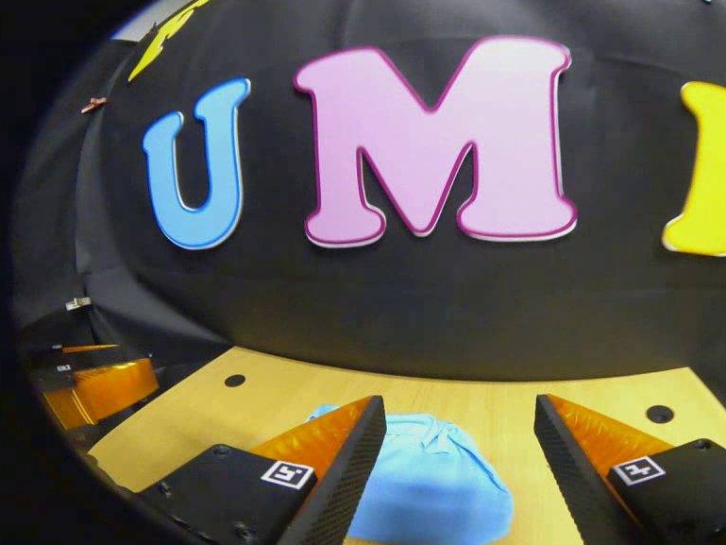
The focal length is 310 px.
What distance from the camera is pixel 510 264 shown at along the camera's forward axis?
352 millimetres

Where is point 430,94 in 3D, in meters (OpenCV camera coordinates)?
(0.064, -0.240, 0.299)

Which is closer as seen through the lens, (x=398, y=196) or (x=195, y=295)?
(x=398, y=196)

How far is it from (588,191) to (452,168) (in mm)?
170

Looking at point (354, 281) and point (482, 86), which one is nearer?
point (482, 86)

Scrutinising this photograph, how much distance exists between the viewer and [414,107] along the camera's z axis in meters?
0.309

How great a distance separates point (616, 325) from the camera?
0.333 m

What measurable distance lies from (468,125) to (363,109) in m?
0.133

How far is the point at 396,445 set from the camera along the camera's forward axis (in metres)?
0.386

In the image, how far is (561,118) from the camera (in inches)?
9.94

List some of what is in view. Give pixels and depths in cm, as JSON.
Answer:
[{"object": "folded shirt", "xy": [426, 485], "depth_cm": 29.9}]

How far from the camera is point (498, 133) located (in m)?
0.288

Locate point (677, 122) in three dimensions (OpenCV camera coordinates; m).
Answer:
(0.370, -0.227, 0.175)

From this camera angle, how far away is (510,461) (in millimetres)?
306

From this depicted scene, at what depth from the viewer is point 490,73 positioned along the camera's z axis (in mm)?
261

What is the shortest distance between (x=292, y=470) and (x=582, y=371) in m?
0.533

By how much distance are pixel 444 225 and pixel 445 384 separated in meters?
0.353

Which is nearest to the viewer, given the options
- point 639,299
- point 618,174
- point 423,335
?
point 618,174
